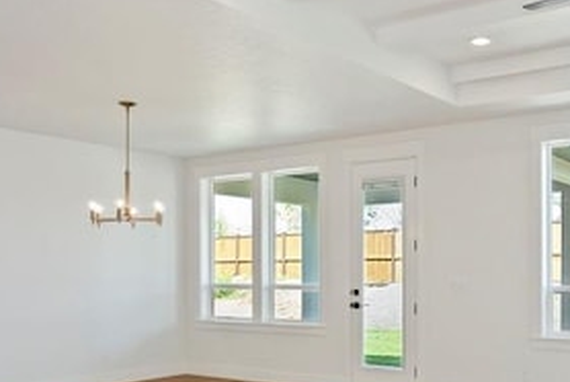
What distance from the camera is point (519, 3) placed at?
13.3ft

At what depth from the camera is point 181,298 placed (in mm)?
8945

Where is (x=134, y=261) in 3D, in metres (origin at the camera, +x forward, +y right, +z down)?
(8.48, -1.81, 0.90)

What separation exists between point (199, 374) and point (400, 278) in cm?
324

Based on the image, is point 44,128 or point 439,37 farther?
point 44,128

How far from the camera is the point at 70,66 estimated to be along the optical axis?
520 cm

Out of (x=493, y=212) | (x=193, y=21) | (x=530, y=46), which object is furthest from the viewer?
(x=493, y=212)

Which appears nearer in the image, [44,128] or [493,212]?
[493,212]

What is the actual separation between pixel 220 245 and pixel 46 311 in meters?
2.25

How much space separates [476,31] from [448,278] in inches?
105

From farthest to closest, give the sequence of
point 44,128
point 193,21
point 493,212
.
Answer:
point 44,128 > point 493,212 > point 193,21

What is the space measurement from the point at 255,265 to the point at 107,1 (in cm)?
485

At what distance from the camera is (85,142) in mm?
8088

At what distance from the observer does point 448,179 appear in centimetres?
659

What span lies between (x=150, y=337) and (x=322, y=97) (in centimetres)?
438

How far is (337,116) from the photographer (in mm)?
6341

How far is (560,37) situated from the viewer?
4819 millimetres

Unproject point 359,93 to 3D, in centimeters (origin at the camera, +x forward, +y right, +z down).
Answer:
(550, 63, -78)

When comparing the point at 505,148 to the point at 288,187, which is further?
the point at 288,187

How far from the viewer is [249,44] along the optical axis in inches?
175

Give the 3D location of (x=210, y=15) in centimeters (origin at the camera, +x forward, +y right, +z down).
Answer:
(401, -40, -98)

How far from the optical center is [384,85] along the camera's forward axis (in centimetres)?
525

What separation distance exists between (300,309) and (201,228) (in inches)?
74.7
